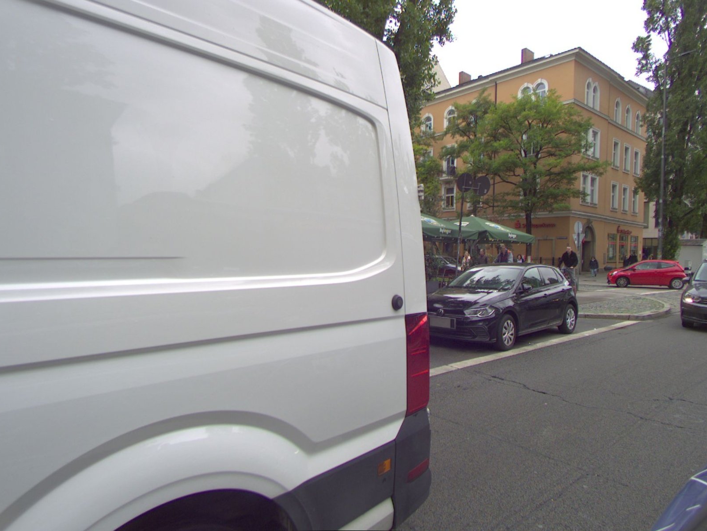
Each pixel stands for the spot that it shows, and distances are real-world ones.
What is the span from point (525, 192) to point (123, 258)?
36.6 meters

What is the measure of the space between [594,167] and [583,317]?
23.4m

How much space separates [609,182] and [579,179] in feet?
20.6

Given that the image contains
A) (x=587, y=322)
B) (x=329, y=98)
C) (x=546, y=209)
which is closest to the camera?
(x=329, y=98)

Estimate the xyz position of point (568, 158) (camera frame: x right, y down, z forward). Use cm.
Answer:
(1684, -808, 3432)

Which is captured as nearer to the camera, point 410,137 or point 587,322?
point 410,137

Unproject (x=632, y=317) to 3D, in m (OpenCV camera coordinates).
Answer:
(7.18, 1.29, 11.34)

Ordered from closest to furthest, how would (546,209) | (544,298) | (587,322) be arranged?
(544,298) → (587,322) → (546,209)

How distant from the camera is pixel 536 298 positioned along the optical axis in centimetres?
792

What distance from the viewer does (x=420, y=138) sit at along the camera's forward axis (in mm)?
2055

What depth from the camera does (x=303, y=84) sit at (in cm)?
131

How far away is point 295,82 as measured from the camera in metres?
1.29

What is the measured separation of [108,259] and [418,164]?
146 cm

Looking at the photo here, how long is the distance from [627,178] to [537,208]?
15793 millimetres

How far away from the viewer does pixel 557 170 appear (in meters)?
30.9

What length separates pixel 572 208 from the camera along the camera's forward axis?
33.8m

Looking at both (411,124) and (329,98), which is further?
(411,124)

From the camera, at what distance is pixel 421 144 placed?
1.90 meters

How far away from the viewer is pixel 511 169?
1217 inches

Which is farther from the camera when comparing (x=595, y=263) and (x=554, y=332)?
(x=595, y=263)

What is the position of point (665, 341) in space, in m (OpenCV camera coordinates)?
(5.66, 1.33, 7.97)

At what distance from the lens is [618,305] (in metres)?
12.9

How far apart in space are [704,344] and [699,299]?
251 cm
